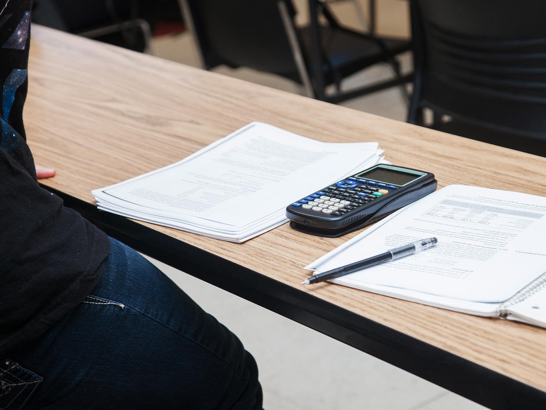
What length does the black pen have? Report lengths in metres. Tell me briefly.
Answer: 0.140 m or so.
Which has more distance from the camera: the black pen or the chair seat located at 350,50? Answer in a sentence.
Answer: The chair seat is deeper.
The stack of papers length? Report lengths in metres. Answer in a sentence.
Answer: That's around 0.338 m.
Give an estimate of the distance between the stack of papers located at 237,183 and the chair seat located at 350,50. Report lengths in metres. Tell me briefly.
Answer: ~1.879 m
